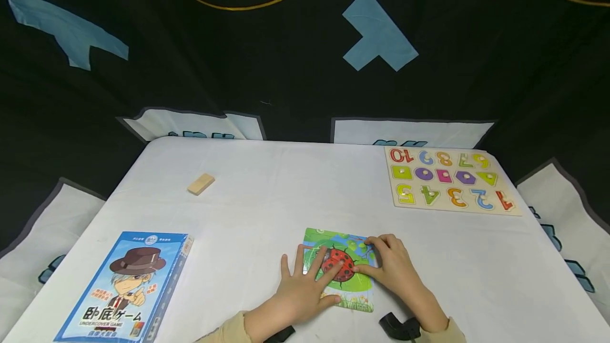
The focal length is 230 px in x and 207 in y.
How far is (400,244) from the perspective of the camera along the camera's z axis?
444 mm

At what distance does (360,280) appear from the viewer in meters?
0.436

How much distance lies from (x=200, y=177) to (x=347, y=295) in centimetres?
44.1

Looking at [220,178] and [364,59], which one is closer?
[364,59]

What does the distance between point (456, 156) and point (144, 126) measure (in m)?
0.864

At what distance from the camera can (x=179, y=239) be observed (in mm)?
447

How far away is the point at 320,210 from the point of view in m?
0.538

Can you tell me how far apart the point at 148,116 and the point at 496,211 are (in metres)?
0.898

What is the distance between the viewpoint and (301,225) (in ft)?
1.664

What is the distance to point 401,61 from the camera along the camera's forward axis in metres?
0.467

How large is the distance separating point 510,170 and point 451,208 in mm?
244

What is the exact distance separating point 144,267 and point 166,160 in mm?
322

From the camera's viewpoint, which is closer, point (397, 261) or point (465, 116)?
point (397, 261)

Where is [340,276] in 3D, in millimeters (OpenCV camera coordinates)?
(56, 226, 443)

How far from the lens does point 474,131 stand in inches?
24.47

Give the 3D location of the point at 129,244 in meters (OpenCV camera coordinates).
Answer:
(-0.342, 0.153, 0.434)

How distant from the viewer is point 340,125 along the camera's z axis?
0.629 meters

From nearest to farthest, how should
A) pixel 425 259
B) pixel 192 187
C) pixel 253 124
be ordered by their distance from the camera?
pixel 425 259 < pixel 192 187 < pixel 253 124

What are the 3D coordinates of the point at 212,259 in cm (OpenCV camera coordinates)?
(-19.3, 19.3, 45.2)

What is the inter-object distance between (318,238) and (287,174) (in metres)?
0.209

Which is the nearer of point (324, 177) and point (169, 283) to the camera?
point (169, 283)

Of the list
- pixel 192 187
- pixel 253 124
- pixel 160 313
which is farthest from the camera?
pixel 253 124

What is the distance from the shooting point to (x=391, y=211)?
0.535 metres
